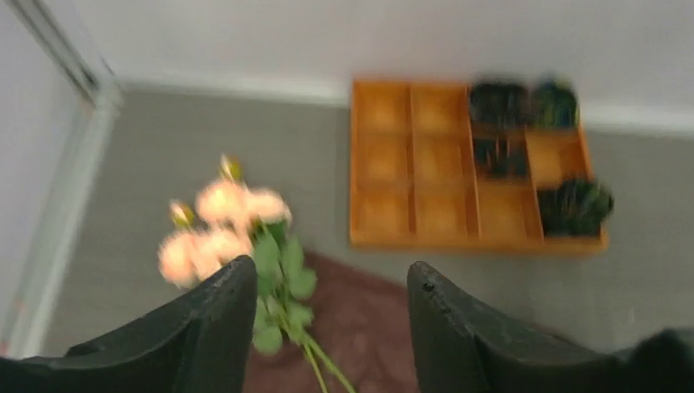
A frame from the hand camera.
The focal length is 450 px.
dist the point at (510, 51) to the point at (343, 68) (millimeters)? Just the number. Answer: 244
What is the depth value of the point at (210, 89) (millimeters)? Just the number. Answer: 723
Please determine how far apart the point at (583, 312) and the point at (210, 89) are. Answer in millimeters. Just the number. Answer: 645
